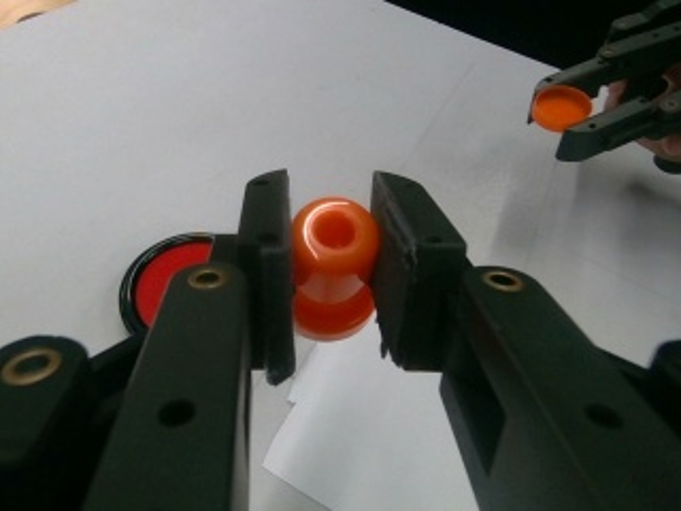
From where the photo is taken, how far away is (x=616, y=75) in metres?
0.26

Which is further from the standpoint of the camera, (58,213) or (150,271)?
(58,213)

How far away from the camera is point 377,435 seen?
192 millimetres

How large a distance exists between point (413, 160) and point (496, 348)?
0.873ft

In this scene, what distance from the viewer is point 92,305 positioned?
0.20m

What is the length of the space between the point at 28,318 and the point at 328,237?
15.8cm

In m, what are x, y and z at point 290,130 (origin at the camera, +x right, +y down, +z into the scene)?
(-0.034, -0.083, 0.308)

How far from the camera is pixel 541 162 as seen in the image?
351mm

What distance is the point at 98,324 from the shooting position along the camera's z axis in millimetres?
191

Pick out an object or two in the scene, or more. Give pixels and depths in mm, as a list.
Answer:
- white table (39,137): 250 mm
- small orange bottle (335,265): 95 mm

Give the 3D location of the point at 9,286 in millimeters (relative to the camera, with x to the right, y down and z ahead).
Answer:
(-147, 14, 191)

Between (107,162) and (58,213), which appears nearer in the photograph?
(58,213)

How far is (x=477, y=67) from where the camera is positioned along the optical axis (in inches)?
16.86

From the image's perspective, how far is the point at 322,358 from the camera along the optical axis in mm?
208

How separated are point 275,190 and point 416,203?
0.03 meters

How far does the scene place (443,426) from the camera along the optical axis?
0.20m

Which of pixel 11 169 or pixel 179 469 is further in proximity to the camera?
pixel 11 169

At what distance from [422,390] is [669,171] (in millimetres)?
258
